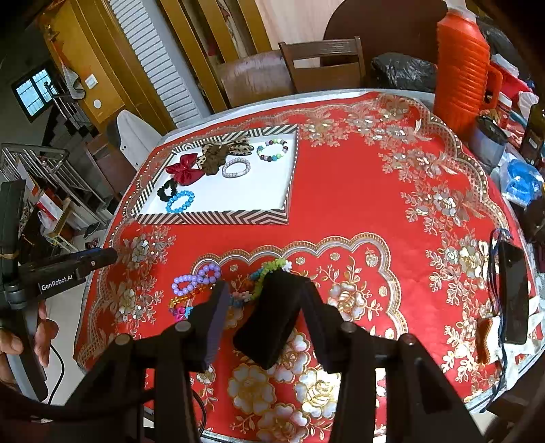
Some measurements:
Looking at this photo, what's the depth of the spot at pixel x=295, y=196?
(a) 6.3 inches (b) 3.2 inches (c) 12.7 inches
(c) 12.7 inches
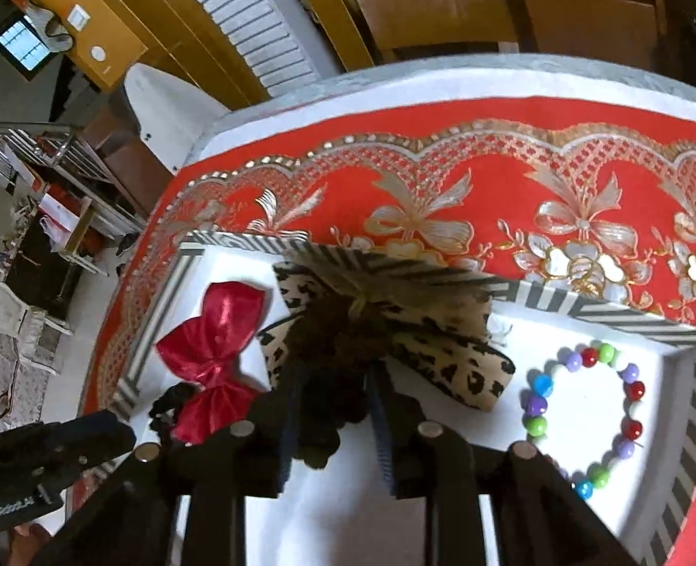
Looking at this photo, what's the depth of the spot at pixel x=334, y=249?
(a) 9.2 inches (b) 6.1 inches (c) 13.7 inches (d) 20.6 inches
(b) 6.1 inches
